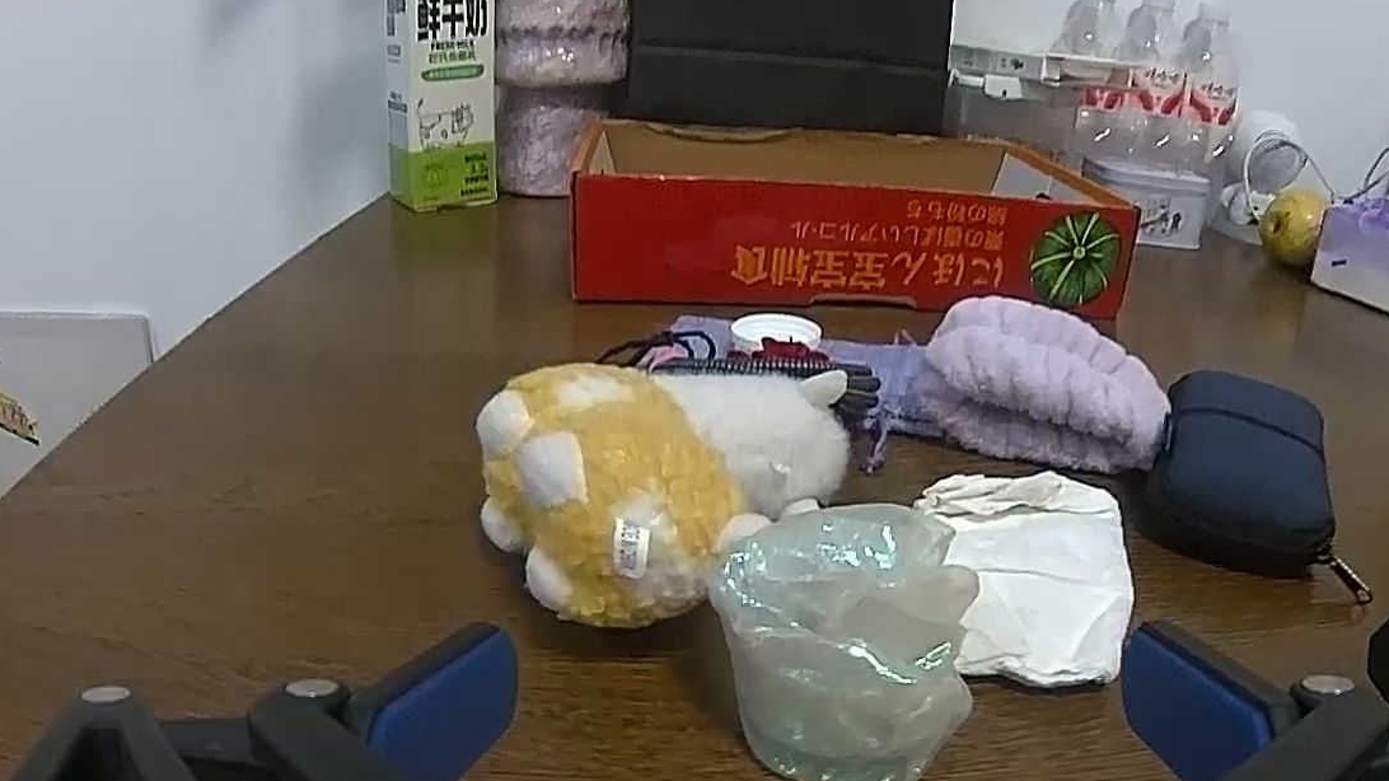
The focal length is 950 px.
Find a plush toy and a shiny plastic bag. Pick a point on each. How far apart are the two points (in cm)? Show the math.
Plush toy: pixel (623, 481), depth ≈ 21.8 cm
Shiny plastic bag: pixel (842, 607), depth ≈ 19.6 cm
Difference in the image plane ≈ 5.6 cm
Depth difference = 21.8 - 19.6 = 2.2 cm
Total distance = sqrt(difference in the image plane^2 + depth difference^2) = sqrt(5.6^2 + 2.2^2) = 6.0 cm
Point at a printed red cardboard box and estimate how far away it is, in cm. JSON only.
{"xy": [723, 216], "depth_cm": 49.9}
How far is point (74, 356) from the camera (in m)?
0.859
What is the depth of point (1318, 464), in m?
0.341
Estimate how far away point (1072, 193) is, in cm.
62.8
